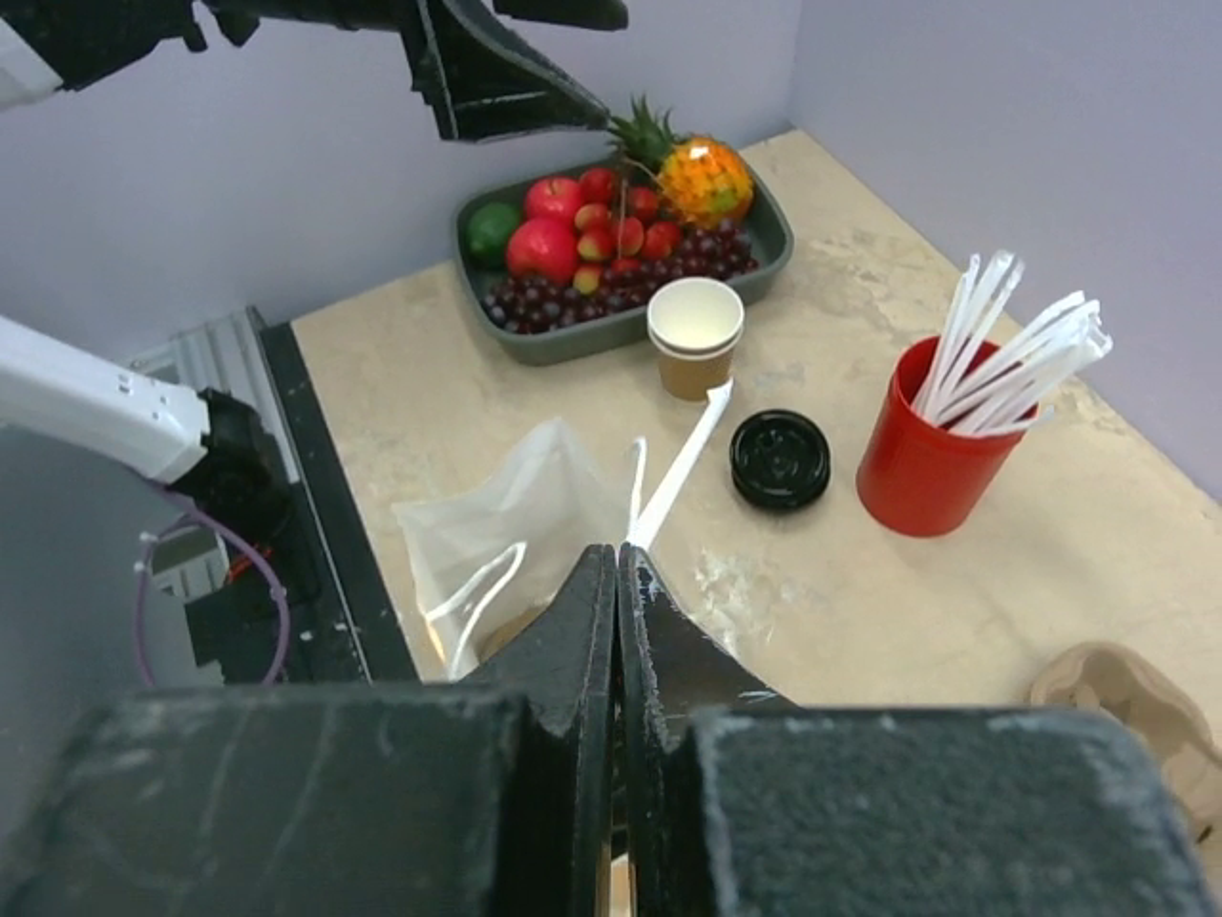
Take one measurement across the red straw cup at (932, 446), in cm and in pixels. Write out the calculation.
Actual size ~ 10.4 cm
Opposite edges: (880, 410), (986, 484)
Apparent size = sqrt((986 - 880)**2 + (484 - 410)**2) = 129 px
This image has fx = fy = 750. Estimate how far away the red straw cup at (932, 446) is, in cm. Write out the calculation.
Depth = focal length * actual size / apparent size = 750 * 10.4 / 129 = 60.5 cm
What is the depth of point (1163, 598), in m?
0.63
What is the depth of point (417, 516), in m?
0.41
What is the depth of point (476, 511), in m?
0.43
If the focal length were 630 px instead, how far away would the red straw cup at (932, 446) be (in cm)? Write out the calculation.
Depth = focal length * actual size / apparent size = 630 * 10.4 / 129 = 50.8 cm
